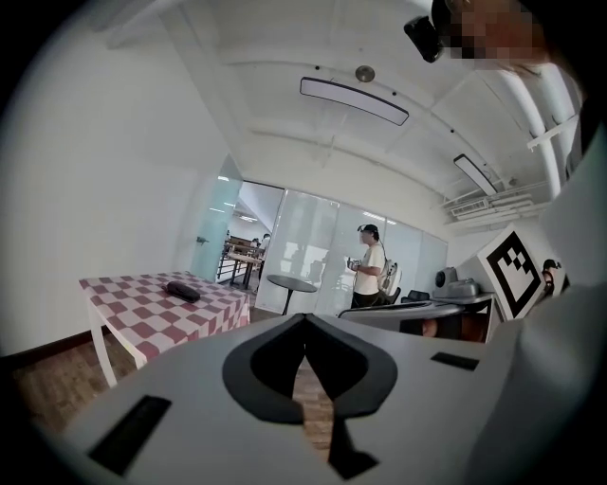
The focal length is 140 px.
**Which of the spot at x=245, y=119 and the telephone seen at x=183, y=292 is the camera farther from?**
the spot at x=245, y=119

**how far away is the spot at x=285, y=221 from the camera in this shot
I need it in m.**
about 2.691 meters

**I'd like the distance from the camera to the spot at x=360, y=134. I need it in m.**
about 2.133 meters

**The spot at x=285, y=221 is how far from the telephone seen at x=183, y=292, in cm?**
about 222.6 centimeters

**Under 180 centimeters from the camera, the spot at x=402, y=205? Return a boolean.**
false

